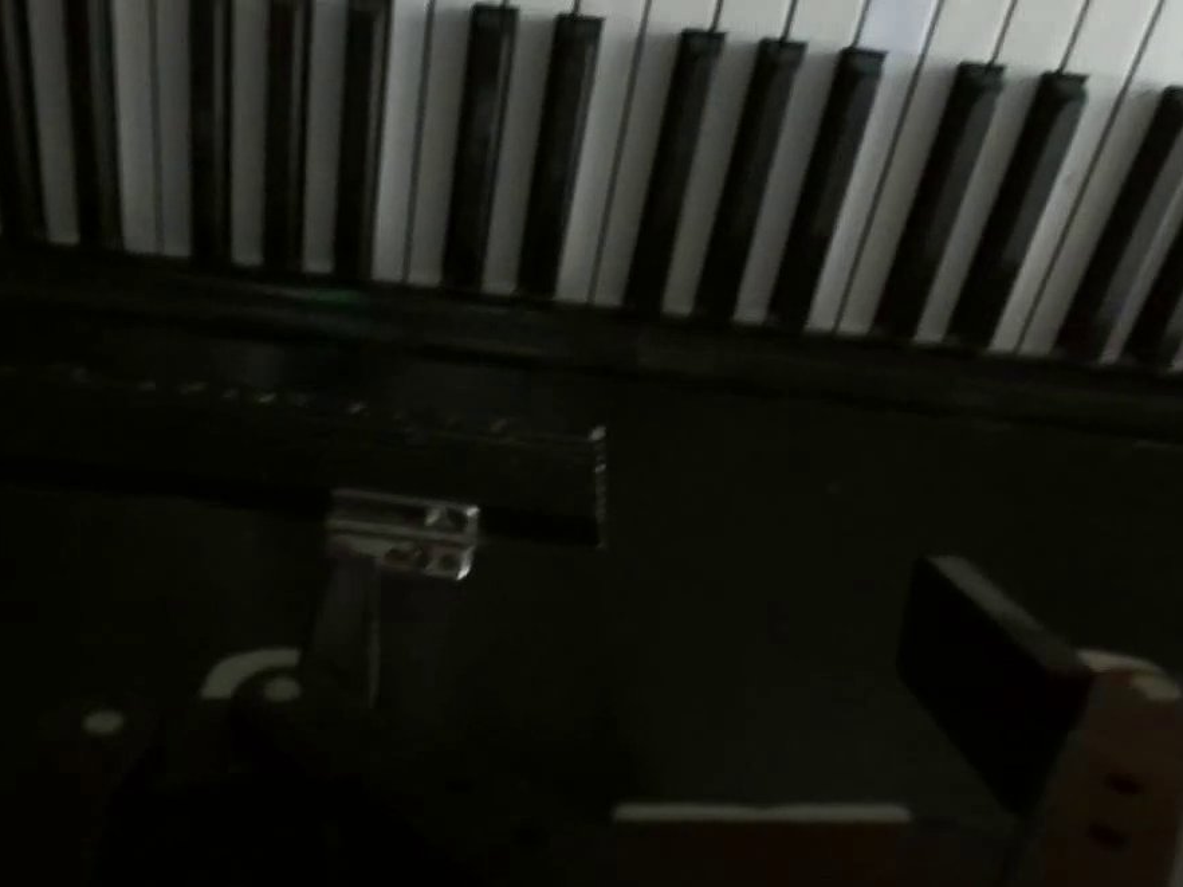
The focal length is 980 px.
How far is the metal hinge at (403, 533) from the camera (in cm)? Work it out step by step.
Real span: about 4.7 cm
Edge pixels: (324, 522), (480, 545)
Span in the image = sqrt((480 - 324)^2 + (545 - 522)^2) = 158 px
Depth = focal length * real span / span in the image = 980 * 4.7 / 158 = 29.2 cm
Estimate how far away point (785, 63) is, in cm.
32.9
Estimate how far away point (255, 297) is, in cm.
36.5
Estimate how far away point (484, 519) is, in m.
0.292
